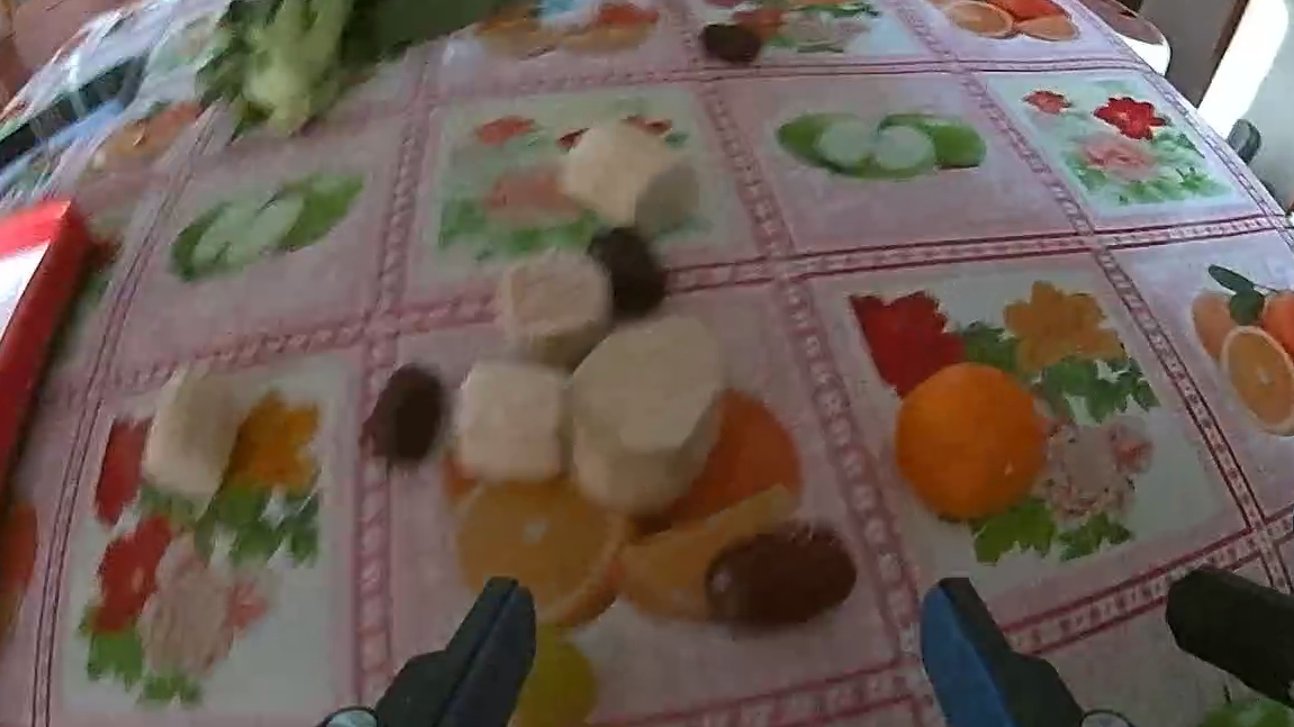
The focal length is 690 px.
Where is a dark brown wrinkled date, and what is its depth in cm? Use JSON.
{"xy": [788, 574], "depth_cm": 13.6}
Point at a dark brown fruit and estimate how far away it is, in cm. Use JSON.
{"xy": [400, 432], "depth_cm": 15.4}
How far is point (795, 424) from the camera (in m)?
0.18
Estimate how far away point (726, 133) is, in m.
0.24
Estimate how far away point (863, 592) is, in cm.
15.2
